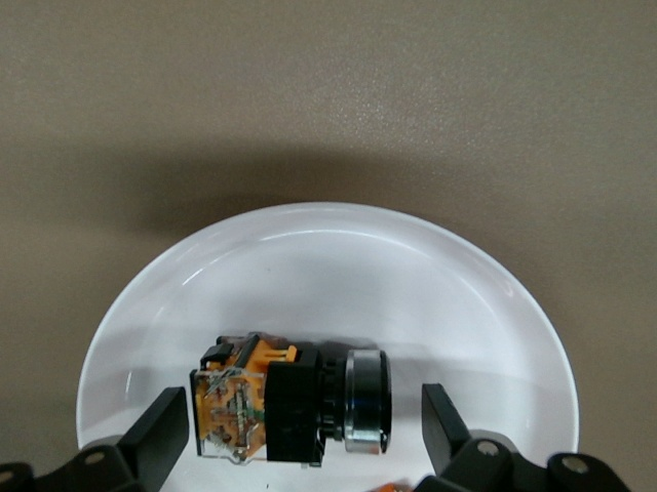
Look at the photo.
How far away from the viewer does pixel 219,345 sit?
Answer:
Approx. 15.1 cm.
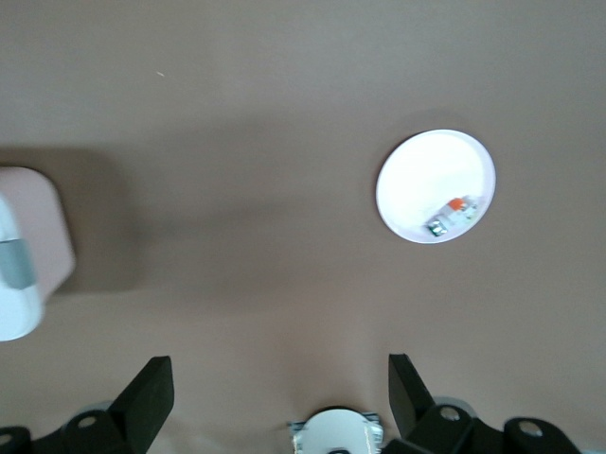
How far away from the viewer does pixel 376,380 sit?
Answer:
Approx. 73.8 cm.
